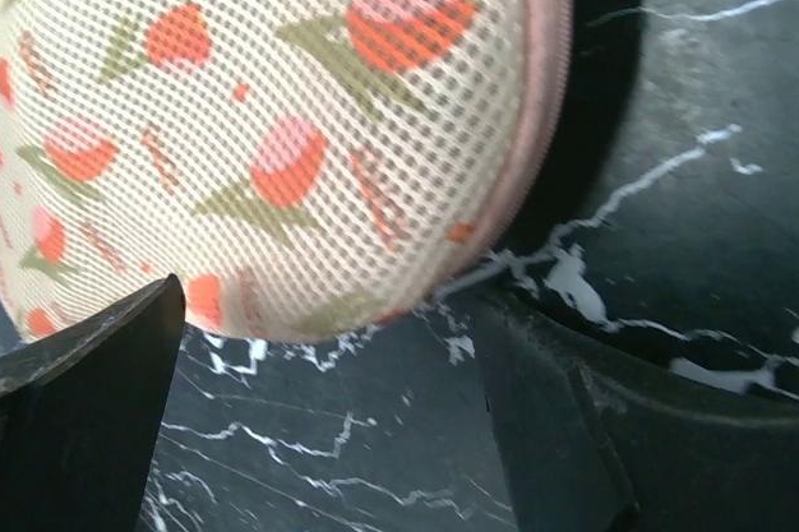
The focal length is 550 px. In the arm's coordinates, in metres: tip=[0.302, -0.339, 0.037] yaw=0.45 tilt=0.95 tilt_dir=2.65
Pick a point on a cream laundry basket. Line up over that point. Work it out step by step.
Cream laundry basket: pixel (261, 92)
Where the gripper would land: (324, 300)
Gap right in the image ≈ -0.011 m
Gap up in the image ≈ 0.055 m
Image right, in the arm's axes = (cos(yaw), sin(yaw)) = (cos(0.45), sin(0.45)) = (0.900, 0.435)
Image up, in the arm's axes = (-sin(yaw), cos(yaw)) = (-0.435, 0.900)
Move = gap right × image right + gap up × image up = -0.011 × (0.900, 0.435) + 0.055 × (-0.435, 0.900) = (-0.034, 0.045) m
New position = tip + move = (0.302, -0.339) + (-0.034, 0.045) = (0.268, -0.294) m
Length of the move = √((-0.034)² + 0.045²) = 0.056 m
Lined up before moving (within 0.02 m)? 0.056 ≥ 0.02, so no
